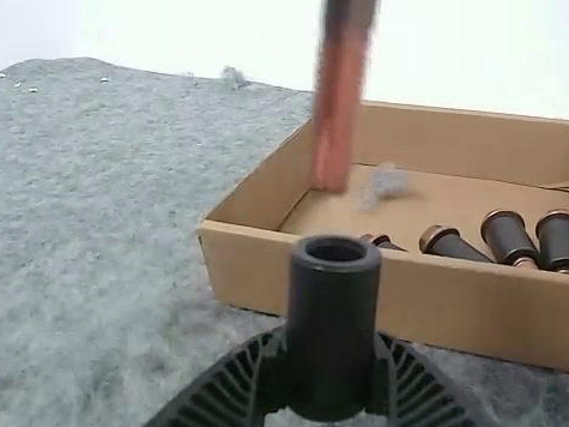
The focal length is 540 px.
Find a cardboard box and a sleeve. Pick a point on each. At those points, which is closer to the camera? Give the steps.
Cardboard box: at (446, 302), depth ≈ 19.6 cm
Sleeve: at (333, 328), depth ≈ 10.5 cm
Depths: 10.5 < 19.6
Answer: sleeve
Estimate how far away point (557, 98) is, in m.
0.407
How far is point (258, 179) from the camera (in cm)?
26.6
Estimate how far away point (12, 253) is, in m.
0.280
